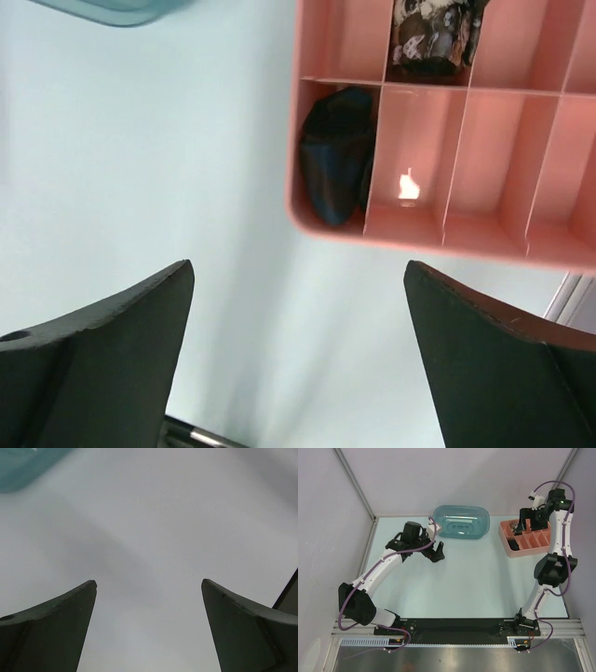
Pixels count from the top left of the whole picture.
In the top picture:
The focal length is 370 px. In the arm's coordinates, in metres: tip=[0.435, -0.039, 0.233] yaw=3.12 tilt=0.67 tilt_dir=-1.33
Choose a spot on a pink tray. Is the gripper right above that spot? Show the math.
Pink tray: pixel (485, 238)
Where the gripper would land: (335, 207)
Error right in the picture ~ 0.115 m
Error up in the picture ~ -0.028 m
Picture right, in the arm's axes = (cos(yaw), sin(yaw)) = (cos(3.12), sin(3.12)) = (-1.000, 0.022)
Picture up, in the arm's axes = (-sin(yaw), cos(yaw)) = (-0.022, -1.000)
Move = error right * picture right + error up * picture up = 0.115 * (-1.000, 0.022) + (-0.028) * (-0.022, -1.000) = (-0.114, 0.031) m
Goal = tip + move = (0.435, -0.039) + (-0.114, 0.031) = (0.321, -0.008) m
Distance to move = sqrt((-0.114)**2 + 0.031**2) = 0.118 m
Lined up (within 0.02 m)? 0.118 >= 0.02, so no
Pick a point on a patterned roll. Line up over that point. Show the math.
Patterned roll: pixel (430, 37)
Where the gripper would land: (335, 207)
Error right in the picture ~ 0.058 m
Error up in the picture ~ 0.112 m
Picture right, in the arm's axes = (cos(yaw), sin(yaw)) = (cos(3.12), sin(3.12)) = (-1.000, 0.022)
Picture up, in the arm's axes = (-sin(yaw), cos(yaw)) = (-0.022, -1.000)
Move = error right * picture right + error up * picture up = 0.058 * (-1.000, 0.022) + 0.112 * (-0.022, -1.000) = (-0.060, -0.111) m
Goal = tip + move = (0.435, -0.039) + (-0.060, -0.111) = (0.375, -0.150) m
Distance to move = sqrt((-0.060)**2 + (-0.111)**2) = 0.126 m
Lined up to begin with (within 0.02 m)? 0.126 >= 0.02, so no
